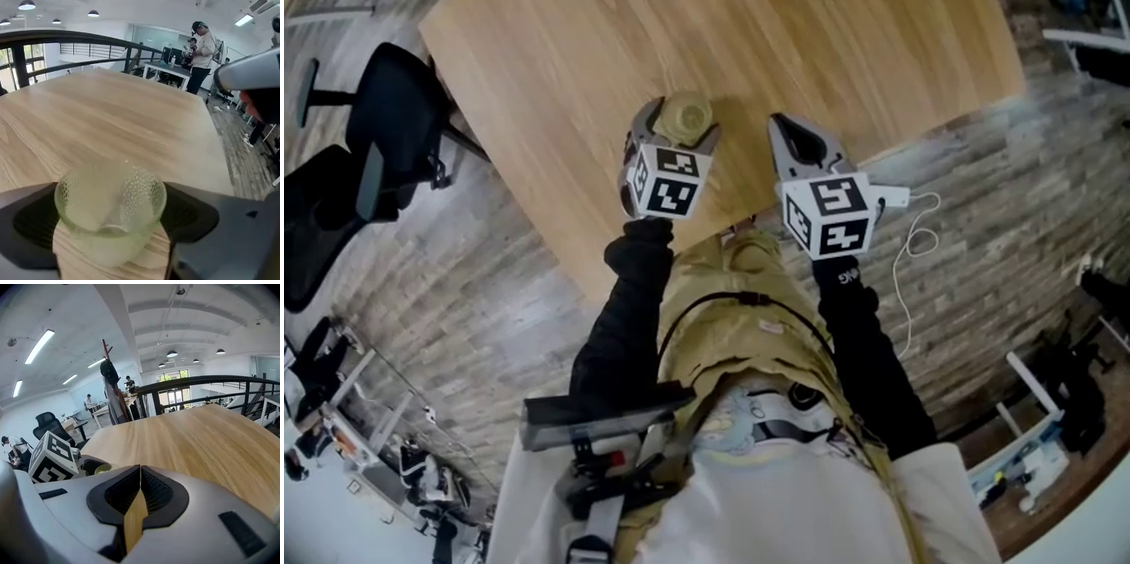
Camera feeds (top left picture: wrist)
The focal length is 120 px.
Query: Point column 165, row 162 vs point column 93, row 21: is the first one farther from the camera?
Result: No.
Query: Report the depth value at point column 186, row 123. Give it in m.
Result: Around 0.39 m.
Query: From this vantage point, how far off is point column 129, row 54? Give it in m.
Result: Around 1.32 m.
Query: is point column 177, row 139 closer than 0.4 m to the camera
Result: Yes.
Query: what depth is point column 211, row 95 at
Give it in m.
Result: Around 5.19 m.
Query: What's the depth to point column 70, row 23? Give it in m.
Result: Around 3.63 m.
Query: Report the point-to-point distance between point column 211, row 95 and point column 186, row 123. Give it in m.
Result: Around 6.15 m.
